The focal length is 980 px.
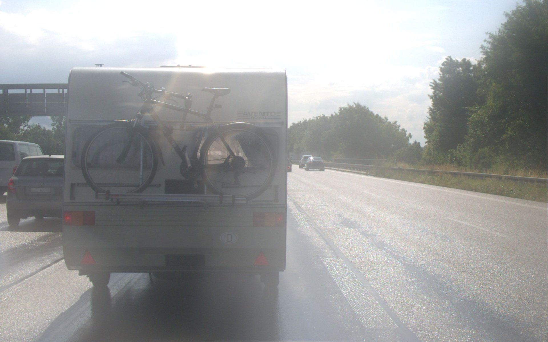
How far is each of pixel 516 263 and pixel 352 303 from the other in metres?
4.77

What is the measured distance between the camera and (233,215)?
9121mm

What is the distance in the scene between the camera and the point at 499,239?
18.0 meters

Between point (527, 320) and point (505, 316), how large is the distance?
0.25m

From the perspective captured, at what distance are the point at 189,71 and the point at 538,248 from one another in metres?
8.44

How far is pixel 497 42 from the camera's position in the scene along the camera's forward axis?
161ft

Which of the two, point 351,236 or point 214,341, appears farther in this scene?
point 351,236

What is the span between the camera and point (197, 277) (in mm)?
9567

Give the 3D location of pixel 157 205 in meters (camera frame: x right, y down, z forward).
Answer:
(-1.02, 0.34, 8.71)

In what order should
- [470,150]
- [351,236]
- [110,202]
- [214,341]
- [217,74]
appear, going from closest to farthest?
[214,341] < [110,202] < [217,74] < [351,236] < [470,150]

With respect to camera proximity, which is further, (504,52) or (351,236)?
(504,52)

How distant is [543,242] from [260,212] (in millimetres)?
9624

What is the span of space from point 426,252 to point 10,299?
730 centimetres

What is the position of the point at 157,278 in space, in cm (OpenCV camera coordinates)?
(-111, 106, 942)

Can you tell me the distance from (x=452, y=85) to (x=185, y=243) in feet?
209

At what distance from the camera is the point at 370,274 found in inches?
495

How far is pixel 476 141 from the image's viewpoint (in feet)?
194

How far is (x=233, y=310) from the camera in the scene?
30.5 ft

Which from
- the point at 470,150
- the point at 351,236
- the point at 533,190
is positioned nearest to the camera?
the point at 351,236

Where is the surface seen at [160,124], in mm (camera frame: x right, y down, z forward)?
(-1006, -383, 8825)

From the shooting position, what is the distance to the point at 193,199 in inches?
350

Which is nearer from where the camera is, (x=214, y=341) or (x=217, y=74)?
(x=214, y=341)

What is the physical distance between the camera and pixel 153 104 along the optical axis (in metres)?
8.92
